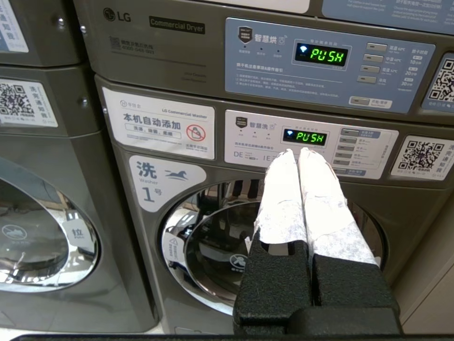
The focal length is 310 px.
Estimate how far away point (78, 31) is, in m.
0.488
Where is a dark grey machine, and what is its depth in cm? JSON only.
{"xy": [23, 32], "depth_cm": 45.5}
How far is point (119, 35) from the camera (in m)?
0.431
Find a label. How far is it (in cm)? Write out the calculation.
Position in the image: (158, 124)
Opposite edges: (109, 115), (213, 134)
Size in pixels = √((213 − 109)² + (134 − 115)²) = 106 px
Actual size ≈ 18.5 cm
Depth = focal length × actual size / size in pixels = 310 × 18.5 / 106 = 54.1 cm
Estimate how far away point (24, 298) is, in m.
0.939
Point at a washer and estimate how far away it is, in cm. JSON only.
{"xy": [56, 277], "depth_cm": 85.2}
